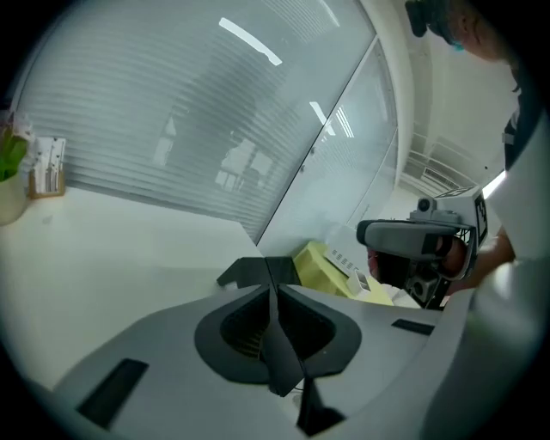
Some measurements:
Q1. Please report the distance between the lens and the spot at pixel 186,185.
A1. 34.8 cm

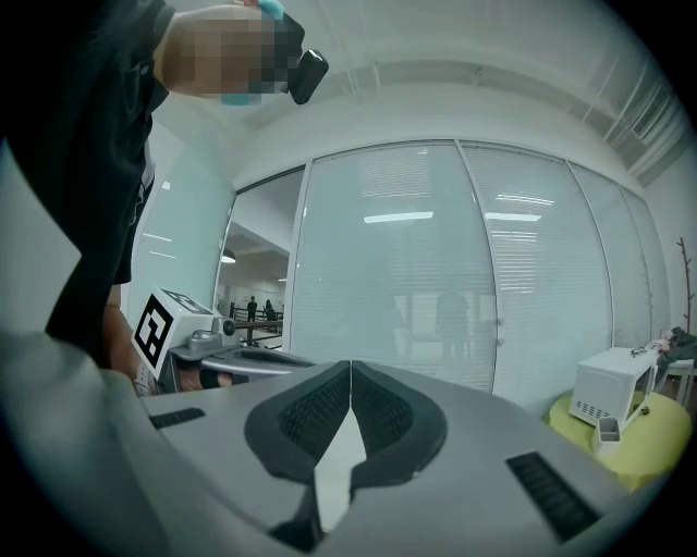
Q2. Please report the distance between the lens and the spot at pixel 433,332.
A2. 69.9 cm

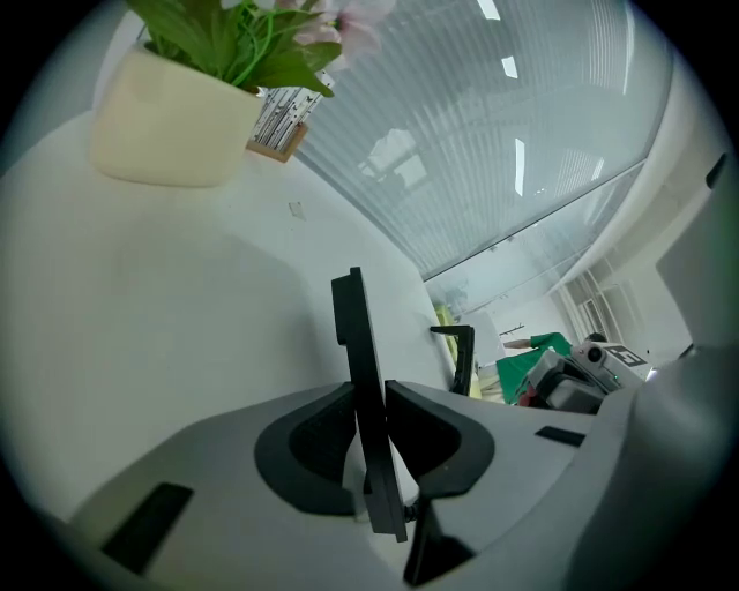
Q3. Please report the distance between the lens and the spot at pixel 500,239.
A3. 64.1 cm

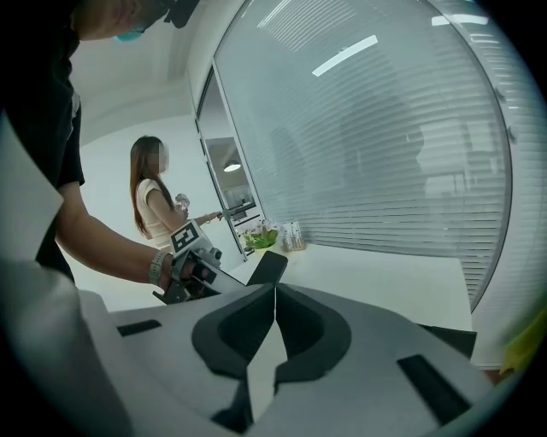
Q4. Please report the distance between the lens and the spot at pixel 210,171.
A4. 148.1 cm

